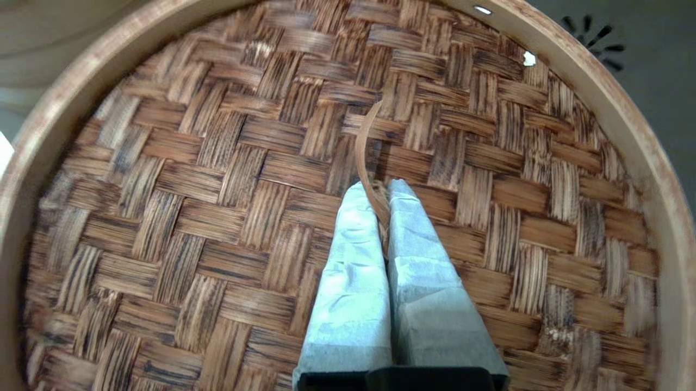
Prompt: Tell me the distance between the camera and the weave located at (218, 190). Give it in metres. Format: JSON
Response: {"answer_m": 0.138}

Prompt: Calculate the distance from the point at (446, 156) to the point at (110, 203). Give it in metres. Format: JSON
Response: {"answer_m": 0.136}

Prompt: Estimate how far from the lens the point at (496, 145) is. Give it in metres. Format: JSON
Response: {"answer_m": 0.141}

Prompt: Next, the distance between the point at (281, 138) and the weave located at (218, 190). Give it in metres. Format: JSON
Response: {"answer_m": 0.033}

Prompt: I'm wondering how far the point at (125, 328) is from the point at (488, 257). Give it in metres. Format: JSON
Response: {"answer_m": 0.137}

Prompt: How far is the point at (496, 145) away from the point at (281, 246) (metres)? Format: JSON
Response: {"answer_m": 0.095}

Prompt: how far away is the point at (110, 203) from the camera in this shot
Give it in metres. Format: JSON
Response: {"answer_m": 0.139}

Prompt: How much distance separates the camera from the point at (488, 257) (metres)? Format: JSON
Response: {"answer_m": 0.129}

